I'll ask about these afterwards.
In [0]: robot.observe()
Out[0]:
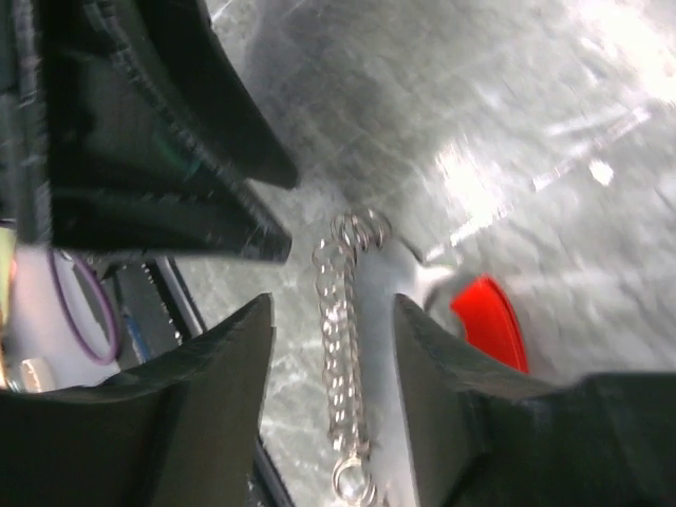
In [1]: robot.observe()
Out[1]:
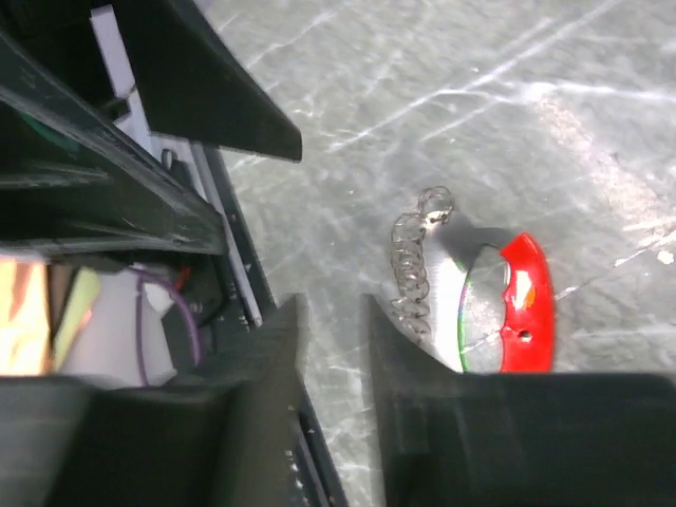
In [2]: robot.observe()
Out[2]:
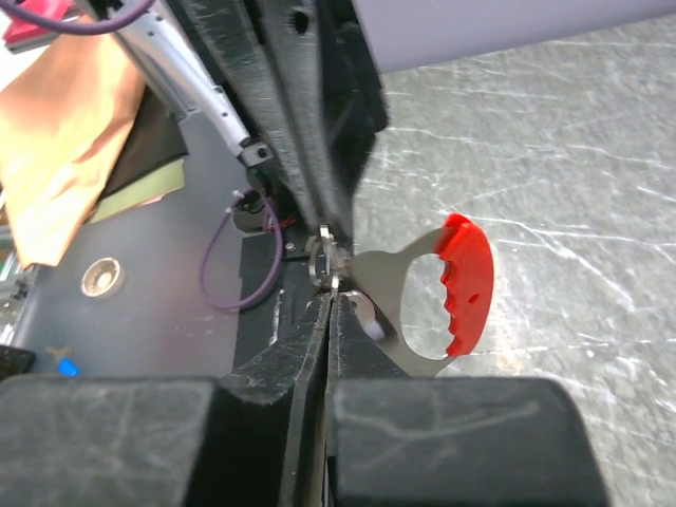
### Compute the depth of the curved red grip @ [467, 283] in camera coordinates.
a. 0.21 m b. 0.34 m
a

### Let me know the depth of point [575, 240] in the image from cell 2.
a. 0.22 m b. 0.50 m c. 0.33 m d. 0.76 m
b

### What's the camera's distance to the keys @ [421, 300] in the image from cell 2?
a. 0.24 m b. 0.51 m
b

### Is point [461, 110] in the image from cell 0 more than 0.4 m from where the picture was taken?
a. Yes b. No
b

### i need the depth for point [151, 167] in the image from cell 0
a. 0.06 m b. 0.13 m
b

